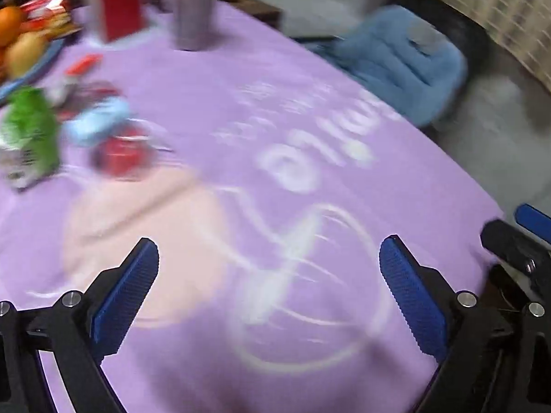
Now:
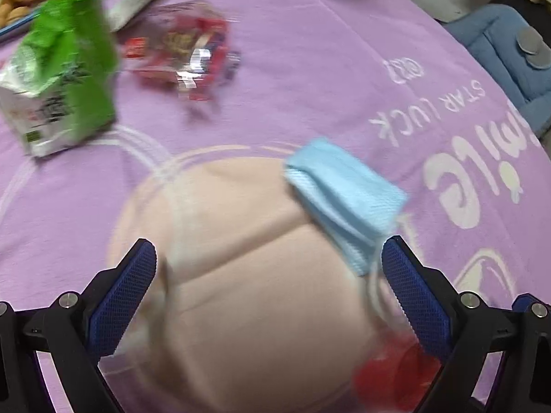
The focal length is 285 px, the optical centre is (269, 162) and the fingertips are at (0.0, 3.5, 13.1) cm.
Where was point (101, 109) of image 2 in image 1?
[54, 155]
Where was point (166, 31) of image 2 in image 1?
[87, 102]
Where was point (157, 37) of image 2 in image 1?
[82, 106]
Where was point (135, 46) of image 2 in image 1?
[71, 115]
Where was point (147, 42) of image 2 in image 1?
[77, 111]
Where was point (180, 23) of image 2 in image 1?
[94, 95]
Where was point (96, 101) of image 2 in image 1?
[51, 151]
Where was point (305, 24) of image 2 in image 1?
[179, 77]
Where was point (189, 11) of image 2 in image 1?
[97, 88]
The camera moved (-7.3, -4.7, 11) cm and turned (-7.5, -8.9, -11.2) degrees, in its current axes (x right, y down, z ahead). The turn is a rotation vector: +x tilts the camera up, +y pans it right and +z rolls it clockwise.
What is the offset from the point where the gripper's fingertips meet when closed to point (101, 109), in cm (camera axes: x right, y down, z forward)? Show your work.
Match in image 1: (54, 155)
Lens distortion: too large to triangulate
Depth ≈ 15.2 cm
Right of the camera ≈ -10.4 cm
Down from the camera ≈ -3.3 cm
From the fingertips = (right, down, depth) − fingertips = (-10.4, -3.3, 15.2) − (0.0, 3.5, 13.1) = (-10.4, -6.8, 2.1) cm
Between the fingers? no
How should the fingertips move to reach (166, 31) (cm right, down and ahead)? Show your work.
Match in image 1: (87, 102)
Lens distortion: too large to triangulate
Depth ≈ 17.1 cm
Right of the camera ≈ -7.0 cm
Down from the camera ≈ -9.0 cm
From the fingertips = (right, down, depth) − fingertips = (-7.0, -9.0, 17.1) − (0.0, 3.5, 13.1) = (-7.0, -12.5, 4.0) cm
Between the fingers? no
